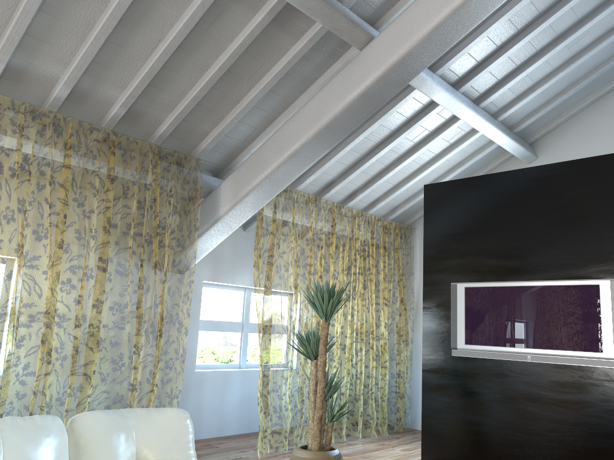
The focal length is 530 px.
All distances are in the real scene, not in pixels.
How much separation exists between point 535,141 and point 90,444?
5.83m

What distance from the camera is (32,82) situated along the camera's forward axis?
3.66 meters

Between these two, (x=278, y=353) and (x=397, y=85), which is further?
(x=278, y=353)

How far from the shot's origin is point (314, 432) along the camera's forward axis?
395 centimetres

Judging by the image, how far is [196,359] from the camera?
18.6 feet

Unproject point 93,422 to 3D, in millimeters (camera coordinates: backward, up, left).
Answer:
(-1970, -714, 792)

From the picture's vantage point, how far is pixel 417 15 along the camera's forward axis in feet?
11.8

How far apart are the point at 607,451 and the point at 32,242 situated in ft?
27.4

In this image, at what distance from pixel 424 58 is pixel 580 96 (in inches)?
118

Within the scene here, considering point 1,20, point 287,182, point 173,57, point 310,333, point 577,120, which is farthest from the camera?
point 577,120

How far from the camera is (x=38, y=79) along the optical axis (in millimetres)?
3653

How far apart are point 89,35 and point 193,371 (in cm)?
336

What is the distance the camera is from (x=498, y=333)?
441 cm

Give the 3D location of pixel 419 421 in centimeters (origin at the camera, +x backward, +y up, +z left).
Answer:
(-663, -240, -140)

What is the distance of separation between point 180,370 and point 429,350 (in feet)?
18.8

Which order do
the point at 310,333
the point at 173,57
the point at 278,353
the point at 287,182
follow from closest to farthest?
the point at 173,57
the point at 310,333
the point at 287,182
the point at 278,353

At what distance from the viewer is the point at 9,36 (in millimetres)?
3260

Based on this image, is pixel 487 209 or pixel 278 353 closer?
pixel 487 209

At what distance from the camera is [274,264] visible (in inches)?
454

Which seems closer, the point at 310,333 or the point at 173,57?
the point at 173,57

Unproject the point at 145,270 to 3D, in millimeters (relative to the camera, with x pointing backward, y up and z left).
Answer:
(-9319, -709, 2832)

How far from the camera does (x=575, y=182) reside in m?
4.24

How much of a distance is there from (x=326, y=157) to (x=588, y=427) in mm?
3240
